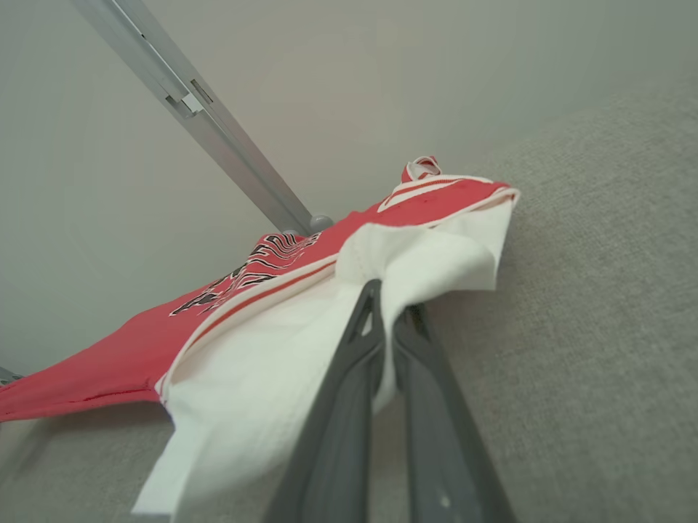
The camera sees the point at (238,91) at a depth of 0.50 m.
Of the point at (559,147) and the point at (104,96), nearest the camera position is the point at (559,147).
A straight line from the point at (104,96) to the metal pole at (203,117) would be 0.14 m long.
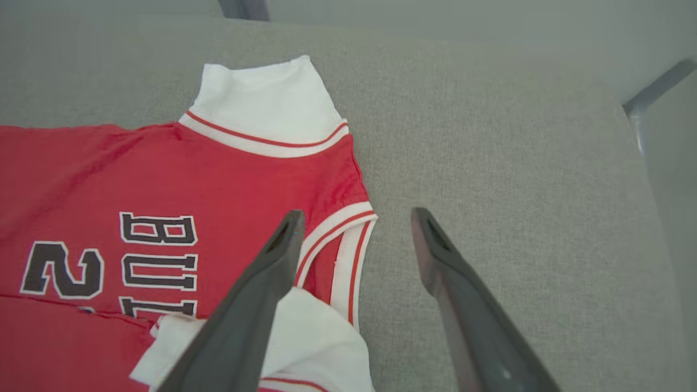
The camera sees the point at (280,336) at a depth of 0.18 m.
Of the point at (543,76) and the garment at (163,173), nearest the camera position is the garment at (163,173).
A straight line from the garment at (163,173) to the point at (280,336) would be 0.17 m long.
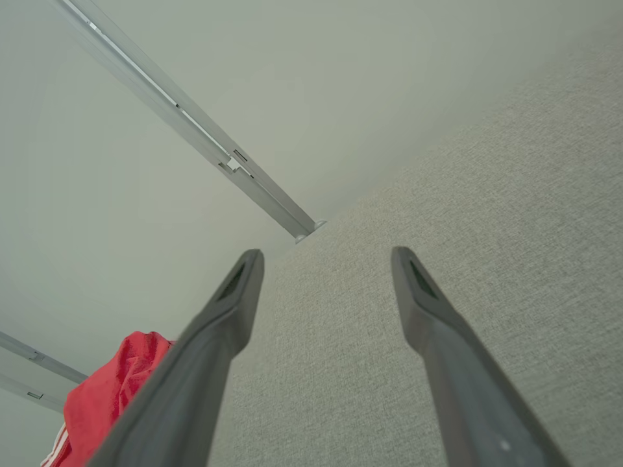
The camera sees the garment at (109,395) at a depth of 0.44 m.
Of the point at (63,377) and the point at (187,224), nearest the camera position is the point at (187,224).
A straight line from the garment at (109,395) to the point at (187,224) would be 0.45 m long.
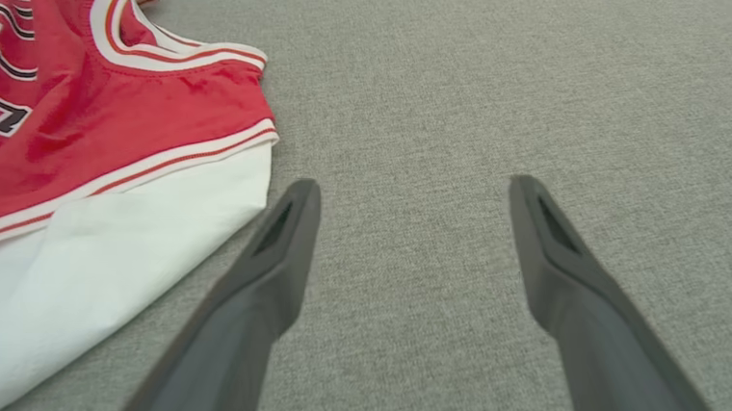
The camera sees the garment at (3,126) at a depth of 0.23 m.
Of the point at (396,29) and the point at (502,127), nearest the camera position is the point at (502,127).
A straight line from the point at (54,254) to the garment at (3,126) would be 0.09 m long.
